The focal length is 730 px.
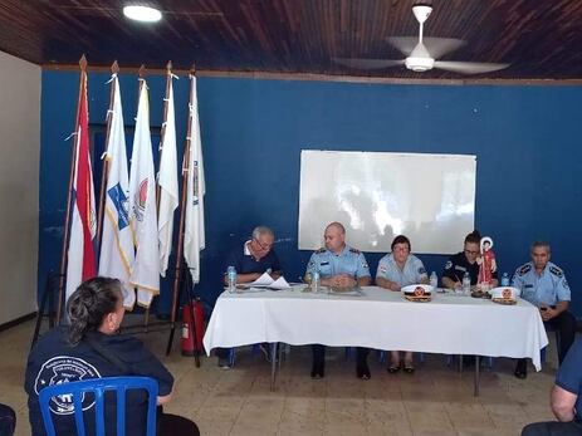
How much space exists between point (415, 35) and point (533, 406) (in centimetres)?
255

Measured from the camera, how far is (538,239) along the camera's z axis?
662cm

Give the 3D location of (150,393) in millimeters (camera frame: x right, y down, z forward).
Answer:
(-419, 528, 2245)

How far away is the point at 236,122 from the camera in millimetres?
6819

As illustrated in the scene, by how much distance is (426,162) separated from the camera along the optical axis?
263 inches

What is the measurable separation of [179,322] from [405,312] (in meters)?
2.91

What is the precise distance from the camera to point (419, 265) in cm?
543

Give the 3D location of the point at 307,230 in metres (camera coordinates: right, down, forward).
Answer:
(0.15, 0.12, 6.81)

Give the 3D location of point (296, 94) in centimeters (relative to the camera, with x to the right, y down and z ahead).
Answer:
(5, -114, 677)

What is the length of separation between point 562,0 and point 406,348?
7.23 feet

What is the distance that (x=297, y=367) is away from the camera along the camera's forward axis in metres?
5.22

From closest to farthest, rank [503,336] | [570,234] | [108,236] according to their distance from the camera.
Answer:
[503,336]
[108,236]
[570,234]

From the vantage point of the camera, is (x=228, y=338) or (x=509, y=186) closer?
(x=228, y=338)

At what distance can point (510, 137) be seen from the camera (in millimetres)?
6603

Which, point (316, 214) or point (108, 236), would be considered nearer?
point (108, 236)

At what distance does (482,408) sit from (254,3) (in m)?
2.75

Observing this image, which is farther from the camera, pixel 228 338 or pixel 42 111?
pixel 42 111

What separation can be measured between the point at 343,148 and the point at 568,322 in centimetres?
266

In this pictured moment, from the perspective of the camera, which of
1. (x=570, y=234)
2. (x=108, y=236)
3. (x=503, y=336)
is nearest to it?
(x=503, y=336)

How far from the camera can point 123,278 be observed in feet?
17.2

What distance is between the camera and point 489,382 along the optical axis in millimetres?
4838

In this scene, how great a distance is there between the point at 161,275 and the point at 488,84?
3389mm

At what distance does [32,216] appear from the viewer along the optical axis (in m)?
6.85
